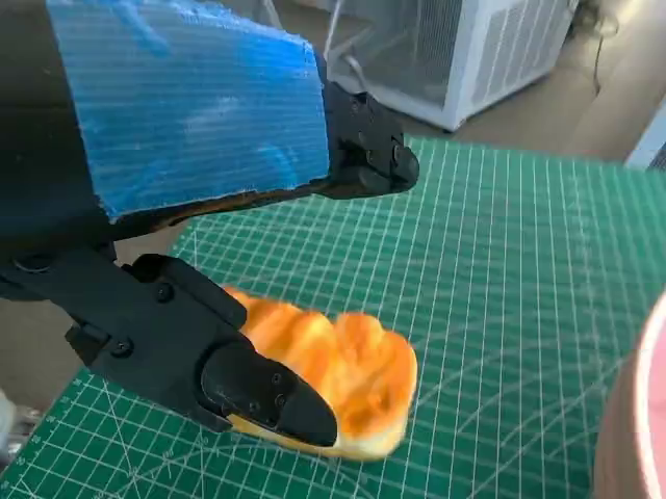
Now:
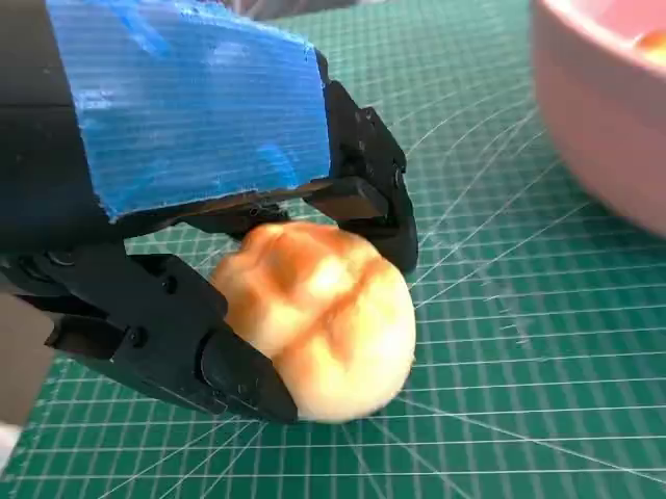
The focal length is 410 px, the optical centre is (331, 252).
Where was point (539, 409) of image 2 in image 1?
out of view
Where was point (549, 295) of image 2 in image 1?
out of view
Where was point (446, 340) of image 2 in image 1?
out of view
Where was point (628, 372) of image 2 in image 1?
out of view
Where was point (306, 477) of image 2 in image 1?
out of view
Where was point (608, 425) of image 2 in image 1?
out of view
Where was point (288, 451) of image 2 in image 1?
out of view
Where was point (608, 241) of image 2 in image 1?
out of view
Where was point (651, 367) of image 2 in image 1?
out of view
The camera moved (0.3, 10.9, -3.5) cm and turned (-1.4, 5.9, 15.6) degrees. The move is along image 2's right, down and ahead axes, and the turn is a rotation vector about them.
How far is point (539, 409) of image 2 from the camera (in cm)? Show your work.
In image 1: out of view, so can't triangulate
Depth ≈ 14.8 cm
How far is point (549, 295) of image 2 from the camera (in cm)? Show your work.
In image 1: out of view, so can't triangulate
Depth ≈ 17.5 cm
